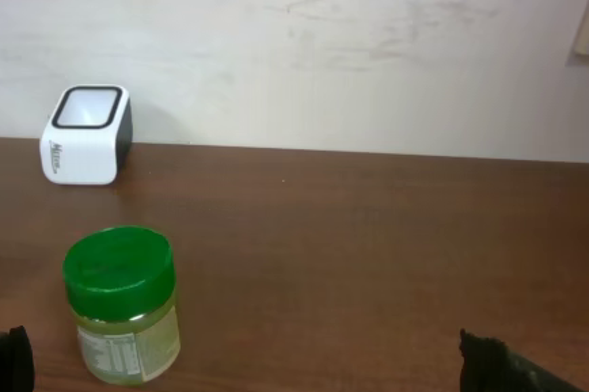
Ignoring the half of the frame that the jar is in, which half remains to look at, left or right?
right
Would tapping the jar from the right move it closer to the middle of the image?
no
